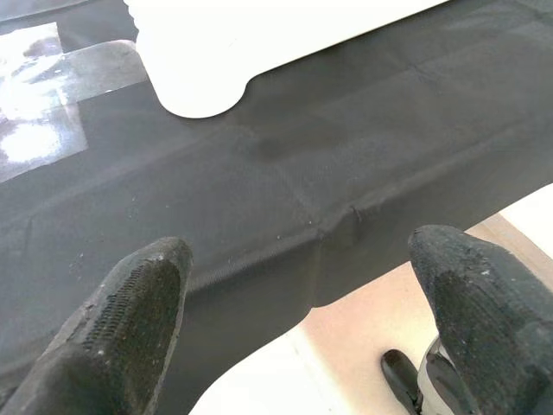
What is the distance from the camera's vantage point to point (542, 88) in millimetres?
260

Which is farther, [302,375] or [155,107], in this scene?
[302,375]

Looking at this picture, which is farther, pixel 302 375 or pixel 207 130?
pixel 302 375

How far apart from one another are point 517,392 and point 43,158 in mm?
267

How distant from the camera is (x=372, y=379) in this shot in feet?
2.573

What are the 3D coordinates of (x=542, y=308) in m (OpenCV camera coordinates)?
(0.047, 0.017, 0.060)

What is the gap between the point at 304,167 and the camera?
0.232 metres

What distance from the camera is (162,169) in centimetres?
22.6

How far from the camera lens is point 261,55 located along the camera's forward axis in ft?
0.842

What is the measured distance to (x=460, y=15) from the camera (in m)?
0.306

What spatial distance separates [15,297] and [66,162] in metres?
0.090

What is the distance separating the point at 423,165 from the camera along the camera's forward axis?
231mm

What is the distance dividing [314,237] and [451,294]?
13.4cm

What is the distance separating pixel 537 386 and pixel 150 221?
193 mm

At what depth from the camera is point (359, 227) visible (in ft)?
0.729

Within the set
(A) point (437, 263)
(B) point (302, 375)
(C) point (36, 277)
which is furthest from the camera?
(B) point (302, 375)

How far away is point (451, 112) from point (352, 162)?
8.9cm

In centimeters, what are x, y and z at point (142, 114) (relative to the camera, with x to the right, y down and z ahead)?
(-9.5, -6.8, 24.6)

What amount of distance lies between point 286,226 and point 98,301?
0.492 feet

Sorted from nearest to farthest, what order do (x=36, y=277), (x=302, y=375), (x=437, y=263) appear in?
(x=437, y=263), (x=36, y=277), (x=302, y=375)

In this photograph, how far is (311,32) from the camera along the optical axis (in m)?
0.267

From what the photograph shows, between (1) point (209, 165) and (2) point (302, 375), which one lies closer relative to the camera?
(1) point (209, 165)

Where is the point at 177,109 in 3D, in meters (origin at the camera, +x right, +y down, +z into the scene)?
(-0.069, -0.071, 0.242)
